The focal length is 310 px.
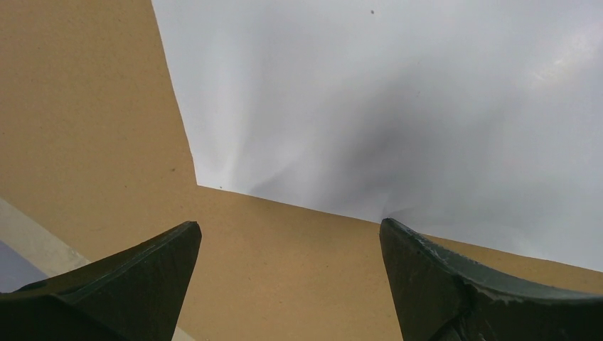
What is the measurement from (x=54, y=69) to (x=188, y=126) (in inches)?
3.34

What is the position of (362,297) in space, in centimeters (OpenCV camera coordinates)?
(3.7, 8.1, 20.0)

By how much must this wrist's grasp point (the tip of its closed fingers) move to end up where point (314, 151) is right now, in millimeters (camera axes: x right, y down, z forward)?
(12, -36, 7)

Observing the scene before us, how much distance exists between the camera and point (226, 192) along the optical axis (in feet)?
0.602

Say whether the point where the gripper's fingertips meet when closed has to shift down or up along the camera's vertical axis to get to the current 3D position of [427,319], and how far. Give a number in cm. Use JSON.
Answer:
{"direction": "down", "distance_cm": 2.0}

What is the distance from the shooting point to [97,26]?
15.1 centimetres

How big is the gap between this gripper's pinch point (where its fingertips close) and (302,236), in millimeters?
41

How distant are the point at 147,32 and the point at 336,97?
96mm

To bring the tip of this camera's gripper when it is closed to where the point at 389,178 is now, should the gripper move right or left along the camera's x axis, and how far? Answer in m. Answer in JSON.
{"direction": "right", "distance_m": 0.049}

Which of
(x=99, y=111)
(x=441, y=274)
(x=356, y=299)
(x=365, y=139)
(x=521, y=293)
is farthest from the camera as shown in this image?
(x=356, y=299)

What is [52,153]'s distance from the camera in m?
0.208

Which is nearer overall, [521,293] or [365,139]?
[521,293]

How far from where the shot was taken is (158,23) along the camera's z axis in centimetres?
14.2

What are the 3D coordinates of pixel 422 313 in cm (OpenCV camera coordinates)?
(3.7, 4.5, 9.7)

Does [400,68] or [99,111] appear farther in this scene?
[99,111]

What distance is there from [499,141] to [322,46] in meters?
0.085

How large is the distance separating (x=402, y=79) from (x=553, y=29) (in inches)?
2.02

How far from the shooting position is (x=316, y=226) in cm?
17.9

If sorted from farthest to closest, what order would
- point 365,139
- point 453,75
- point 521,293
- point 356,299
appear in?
point 356,299 → point 365,139 → point 453,75 → point 521,293

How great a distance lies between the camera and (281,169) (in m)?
0.165

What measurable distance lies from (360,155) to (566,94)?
0.269ft

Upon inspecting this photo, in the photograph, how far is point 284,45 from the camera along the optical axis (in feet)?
0.434

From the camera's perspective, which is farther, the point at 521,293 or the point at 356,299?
the point at 356,299

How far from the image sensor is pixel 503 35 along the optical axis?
11.0 centimetres

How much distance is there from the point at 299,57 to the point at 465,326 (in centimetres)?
11.4

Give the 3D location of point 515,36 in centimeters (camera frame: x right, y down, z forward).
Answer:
(7.5, -4.9, 10.9)

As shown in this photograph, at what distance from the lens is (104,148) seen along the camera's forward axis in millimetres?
192
